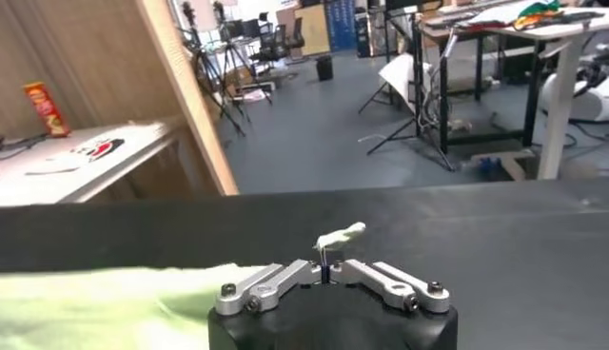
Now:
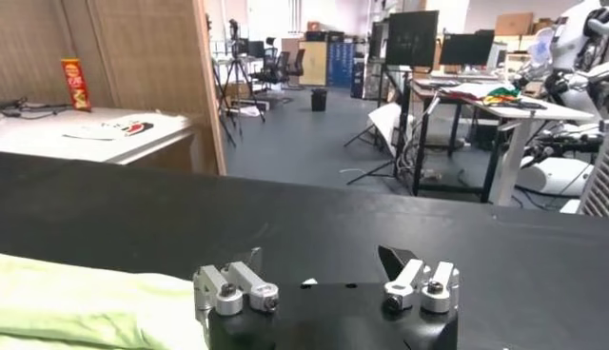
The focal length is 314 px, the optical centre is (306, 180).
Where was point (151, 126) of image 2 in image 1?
[122, 142]
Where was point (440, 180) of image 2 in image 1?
[470, 130]
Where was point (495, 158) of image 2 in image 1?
[534, 92]
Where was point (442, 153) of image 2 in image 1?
[469, 98]
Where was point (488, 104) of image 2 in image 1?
[522, 27]
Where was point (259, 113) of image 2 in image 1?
[264, 96]
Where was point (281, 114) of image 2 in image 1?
[288, 92]
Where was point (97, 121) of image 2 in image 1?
[66, 148]
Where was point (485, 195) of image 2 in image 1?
[528, 137]
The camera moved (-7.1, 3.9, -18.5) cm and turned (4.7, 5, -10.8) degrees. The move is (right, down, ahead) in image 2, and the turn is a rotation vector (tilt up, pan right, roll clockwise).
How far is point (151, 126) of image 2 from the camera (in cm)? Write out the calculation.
Same point in image 1: (122, 142)
Lens distortion: small
Corrected for the turn = (122, 142) rotated by (-4.7, -5, 10.8) degrees = (94, 129)
Disparity in x = 94 - 151 = -57 px
Pixels from centre = 94 - 306 = -212 px
Depth = (focal length × move right - pixels from centre × move ahead) / disparity = (314 × (-7.1) - (-212) × (-18.5)) / (-57) = (-2229.4 - 3922) / (-57) = -6151.4 / (-57) = 107.9 cm
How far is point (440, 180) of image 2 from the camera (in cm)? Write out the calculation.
Same point in image 1: (470, 130)
Lens distortion: small
Corrected for the turn = (470, 130) rotated by (-4.7, -5, 10.8) degrees = (440, 185)
Disparity in y = 185 - 180 = 5 px, too small to triangulate
Depth ≈ 262.7 cm
